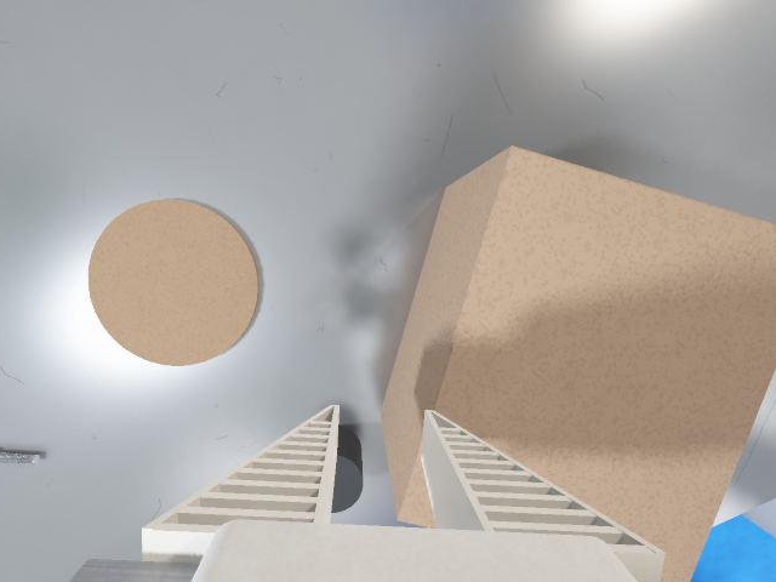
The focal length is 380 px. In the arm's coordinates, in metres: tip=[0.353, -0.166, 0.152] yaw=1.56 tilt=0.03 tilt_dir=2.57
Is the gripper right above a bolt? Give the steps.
Bolt: pixel (7, 457)
Spot straight below the gripper: (368, 348)
Error right in the image ≈ -0.201 m
Error up in the image ≈ -0.072 m
Image right, in the arm's axes = (cos(yaw), sin(yaw)) = (cos(1.56), sin(1.56)) = (0.011, 1.000)
Image up, in the arm's axes = (-sin(yaw), cos(yaw)) = (-1.000, 0.011)
Move = error right × image right + error up × image up = -0.201 × (0.011, 1.000) + (-0.072) × (-1.000, 0.011) = (0.070, -0.202) m
New position = tip + move = (0.353, -0.166) + (0.070, -0.202) = (0.423, -0.368) m
Distance to move = √(0.070² + (-0.202)²) = 0.214 m
Lined up (within 0.02 m)? 0.214 ≥ 0.02, so no
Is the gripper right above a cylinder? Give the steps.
Cylinder: pixel (347, 471)
Spot straight below the gripper: (368, 348)
Error right in the image ≈ -0.009 m
Error up in the image ≈ -0.055 m
Image right, in the arm's axes = (cos(yaw), sin(yaw)) = (cos(1.56), sin(1.56)) = (0.011, 1.000)
Image up, in the arm's axes = (-sin(yaw), cos(yaw)) = (-1.000, 0.011)
Move = error right × image right + error up × image up = -0.009 × (0.011, 1.000) + (-0.055) × (-1.000, 0.011) = (0.055, -0.010) m
New position = tip + move = (0.353, -0.166) + (0.055, -0.010) = (0.408, -0.176) m
Distance to move = √(0.055² + (-0.010)²) = 0.056 m
Lined up (within 0.02 m)? 0.056 ≥ 0.02, so no
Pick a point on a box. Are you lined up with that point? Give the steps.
Box: pixel (595, 341)
Spot straight below the gripper: (368, 348)
Error right in the image ≈ 0.072 m
Error up in the image ≈ 0.031 m
Image right, in the arm's axes = (cos(yaw), sin(yaw)) = (cos(1.56), sin(1.56)) = (0.011, 1.000)
Image up, in the arm's axes = (-sin(yaw), cos(yaw)) = (-1.000, 0.011)
Move = error right × image right + error up × image up = 0.072 × (0.011, 1.000) + 0.031 × (-1.000, 0.011) = (-0.030, 0.072) m
New position = tip + move = (0.353, -0.166) + (-0.030, 0.072) = (0.323, -0.094) m
Distance to move = √((-0.030)² + 0.072²) = 0.078 m
Lined up (within 0.02 m)? 0.078 ≥ 0.02, so no
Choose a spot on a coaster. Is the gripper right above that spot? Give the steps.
Coaster: pixel (173, 283)
Spot straight below the gripper: (368, 348)
Error right in the image ≈ -0.108 m
Error up in the image ≈ 0.033 m
Image right, in the arm's axes = (cos(yaw), sin(yaw)) = (cos(1.56), sin(1.56)) = (0.011, 1.000)
Image up, in the arm's axes = (-sin(yaw), cos(yaw)) = (-1.000, 0.011)
Move = error right × image right + error up × image up = -0.108 × (0.011, 1.000) + 0.033 × (-1.000, 0.011) = (-0.034, -0.108) m
New position = tip + move = (0.353, -0.166) + (-0.034, -0.108) = (0.319, -0.274) m
Distance to move = √((-0.034)² + (-0.108)²) = 0.113 m
Lined up (within 0.02 m)? 0.113 ≥ 0.02, so no
